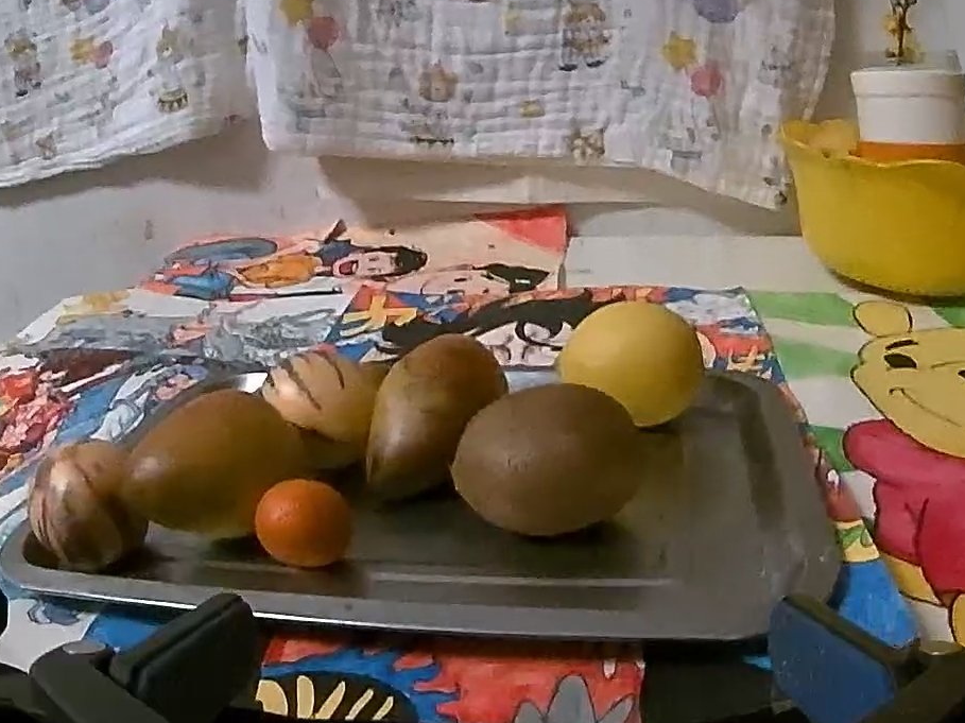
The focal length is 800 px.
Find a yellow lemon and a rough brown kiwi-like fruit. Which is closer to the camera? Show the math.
Yellow lemon: at (636, 351), depth ≈ 32.8 cm
Rough brown kiwi-like fruit: at (553, 457), depth ≈ 25.8 cm
Compare the depths: 25.8 < 32.8
Answer: rough brown kiwi-like fruit
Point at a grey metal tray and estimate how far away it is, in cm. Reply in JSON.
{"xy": [724, 529], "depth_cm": 27.0}
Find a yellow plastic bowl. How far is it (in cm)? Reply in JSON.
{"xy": [895, 226], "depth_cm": 44.2}
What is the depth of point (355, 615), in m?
0.223
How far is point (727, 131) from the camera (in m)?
0.576
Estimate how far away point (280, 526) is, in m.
0.253
